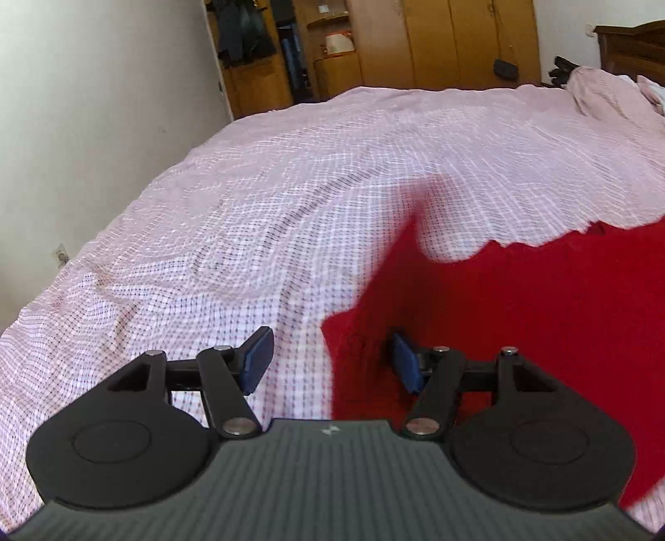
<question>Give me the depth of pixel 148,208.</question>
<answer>The camera is 532 mm from pixel 148,208.</answer>
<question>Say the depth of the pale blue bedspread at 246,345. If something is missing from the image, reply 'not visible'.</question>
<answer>not visible</answer>
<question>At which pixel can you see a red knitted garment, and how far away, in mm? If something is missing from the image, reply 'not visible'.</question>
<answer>520,316, 195 mm</answer>
